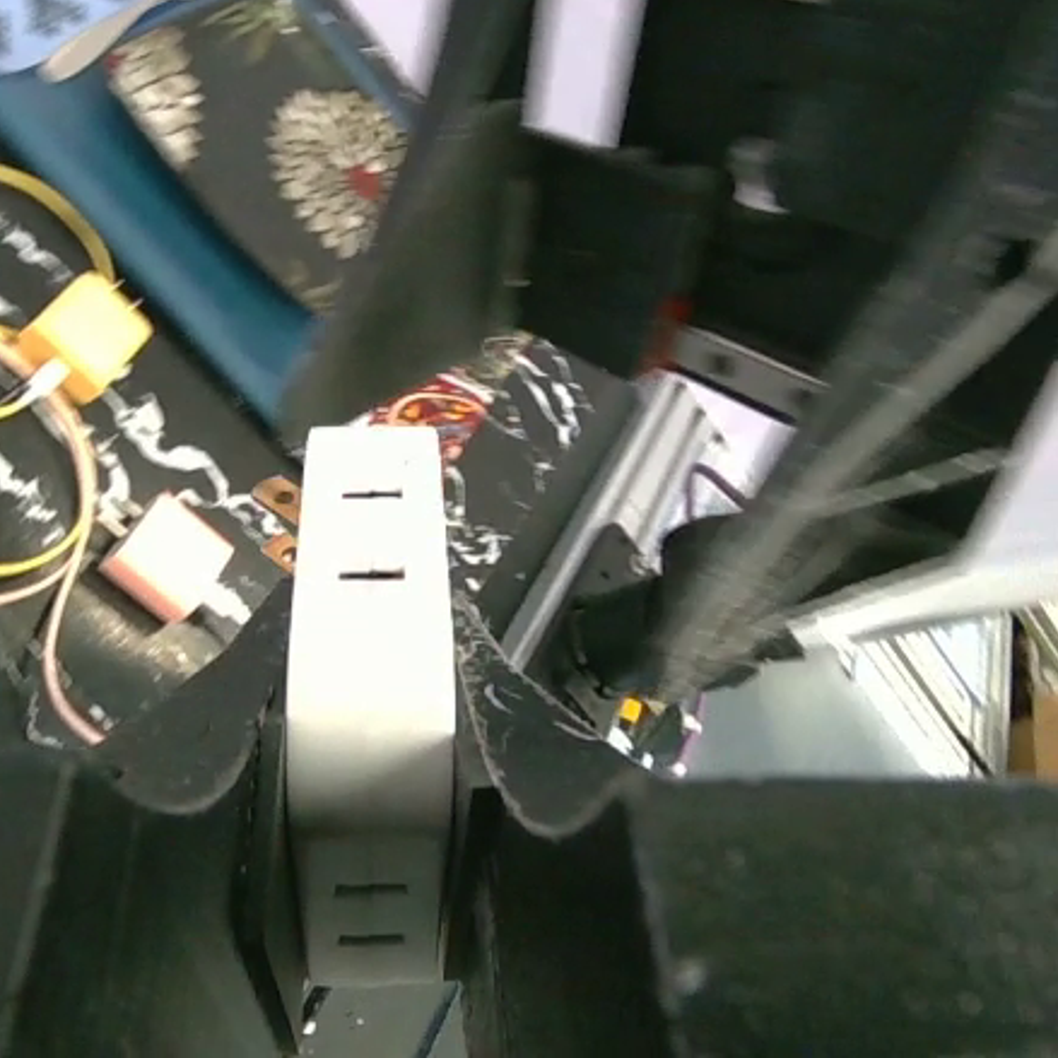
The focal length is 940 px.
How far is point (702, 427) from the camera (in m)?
0.820
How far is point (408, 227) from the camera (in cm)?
19.2
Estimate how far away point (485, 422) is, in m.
0.631
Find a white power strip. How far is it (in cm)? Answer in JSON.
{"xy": [374, 654], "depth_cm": 9.4}
